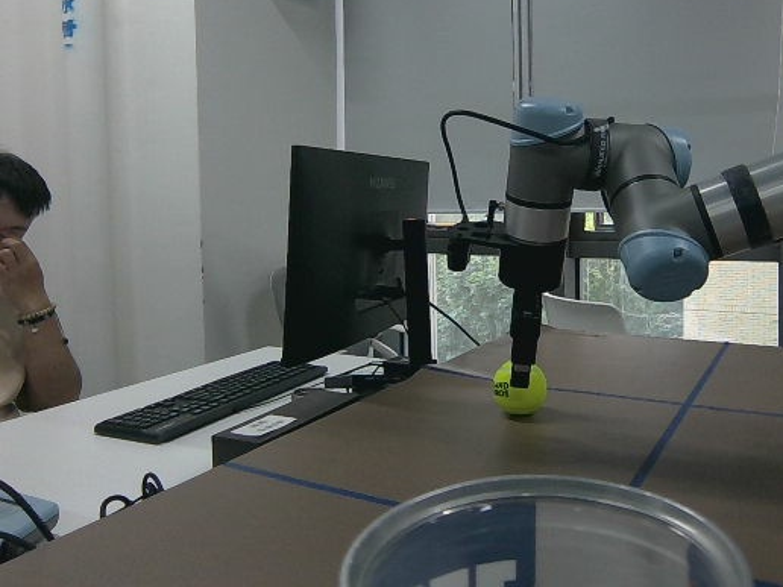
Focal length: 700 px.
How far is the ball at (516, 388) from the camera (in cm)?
85.6
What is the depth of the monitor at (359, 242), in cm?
115.7
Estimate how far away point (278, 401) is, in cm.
127.4
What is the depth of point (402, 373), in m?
1.362
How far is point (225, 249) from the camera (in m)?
2.349
